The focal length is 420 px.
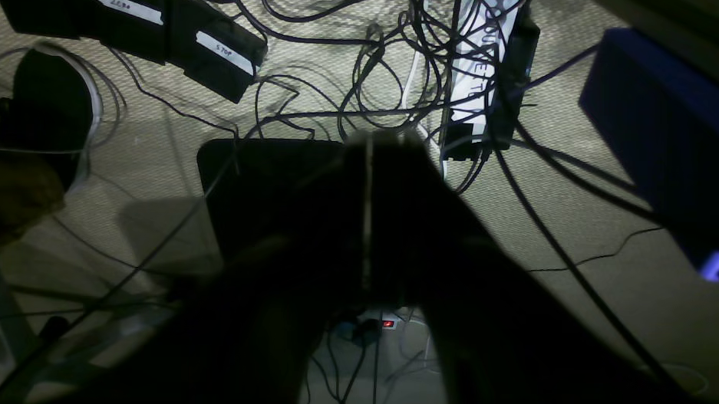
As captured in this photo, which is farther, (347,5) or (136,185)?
(136,185)

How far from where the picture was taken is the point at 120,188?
0.833 m

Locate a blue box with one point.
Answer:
[691, 156]

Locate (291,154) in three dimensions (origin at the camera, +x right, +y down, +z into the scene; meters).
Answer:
(-0.113, -0.082, 0.716)

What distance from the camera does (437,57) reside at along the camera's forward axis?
58.4 cm

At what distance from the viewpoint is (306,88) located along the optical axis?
65.6 cm

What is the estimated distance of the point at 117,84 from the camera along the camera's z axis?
2.292 feet

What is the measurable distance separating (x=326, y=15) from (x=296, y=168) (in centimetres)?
25.7

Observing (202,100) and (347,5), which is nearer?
(347,5)

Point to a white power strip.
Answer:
(481, 57)

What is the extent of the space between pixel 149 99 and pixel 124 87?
0.041 m

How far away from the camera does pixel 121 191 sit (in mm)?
838

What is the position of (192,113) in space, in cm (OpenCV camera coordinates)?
(-28.0, -15.0, 71.5)

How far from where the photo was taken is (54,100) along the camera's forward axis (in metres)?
0.710

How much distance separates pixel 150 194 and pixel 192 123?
0.653 ft

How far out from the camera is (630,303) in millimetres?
960

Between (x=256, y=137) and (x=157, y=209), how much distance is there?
0.294 metres

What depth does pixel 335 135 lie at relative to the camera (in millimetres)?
700
